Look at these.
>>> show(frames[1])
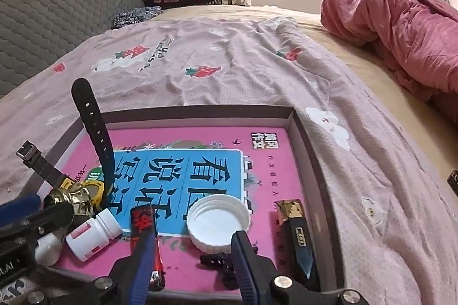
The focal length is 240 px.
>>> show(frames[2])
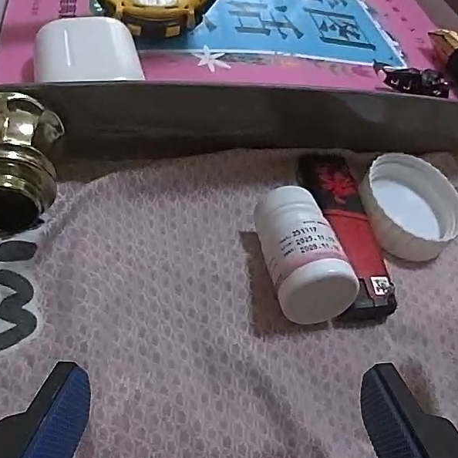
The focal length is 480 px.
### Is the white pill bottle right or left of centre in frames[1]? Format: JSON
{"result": "left"}

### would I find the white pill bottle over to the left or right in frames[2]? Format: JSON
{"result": "right"}

